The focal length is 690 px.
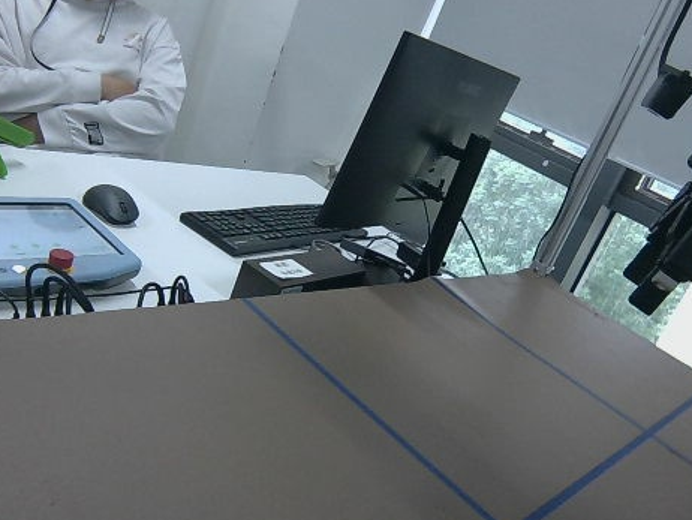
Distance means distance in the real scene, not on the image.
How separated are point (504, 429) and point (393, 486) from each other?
0.225 m

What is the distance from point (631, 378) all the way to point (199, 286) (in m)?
0.694

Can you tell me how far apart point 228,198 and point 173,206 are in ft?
0.579

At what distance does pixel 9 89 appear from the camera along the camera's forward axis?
158.7 cm

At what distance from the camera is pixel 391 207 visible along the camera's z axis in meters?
1.166

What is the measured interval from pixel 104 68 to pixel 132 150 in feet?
0.687

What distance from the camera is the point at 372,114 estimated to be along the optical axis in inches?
39.66

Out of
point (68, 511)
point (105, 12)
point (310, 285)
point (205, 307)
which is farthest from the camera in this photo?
point (105, 12)

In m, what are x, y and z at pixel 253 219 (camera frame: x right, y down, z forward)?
(-0.179, -0.079, 1.358)

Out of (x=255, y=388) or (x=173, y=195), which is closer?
(x=255, y=388)

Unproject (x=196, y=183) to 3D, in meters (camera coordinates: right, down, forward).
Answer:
(-0.318, -0.164, 1.501)

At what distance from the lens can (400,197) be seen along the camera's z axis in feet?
3.845

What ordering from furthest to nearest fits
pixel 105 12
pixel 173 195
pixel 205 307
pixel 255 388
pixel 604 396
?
1. pixel 105 12
2. pixel 173 195
3. pixel 604 396
4. pixel 205 307
5. pixel 255 388

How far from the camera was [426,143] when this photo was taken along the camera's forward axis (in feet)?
3.780

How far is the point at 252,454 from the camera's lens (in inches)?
22.45

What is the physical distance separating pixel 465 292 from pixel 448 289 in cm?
3.5

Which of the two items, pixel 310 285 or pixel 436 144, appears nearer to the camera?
pixel 310 285

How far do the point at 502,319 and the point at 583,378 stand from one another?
160 mm

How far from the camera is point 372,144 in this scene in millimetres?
1041

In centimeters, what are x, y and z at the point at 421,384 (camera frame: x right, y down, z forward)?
(8.8, 14.4, 80.4)

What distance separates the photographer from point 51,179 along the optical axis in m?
1.216

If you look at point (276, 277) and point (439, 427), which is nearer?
point (439, 427)

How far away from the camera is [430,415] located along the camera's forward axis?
0.741m
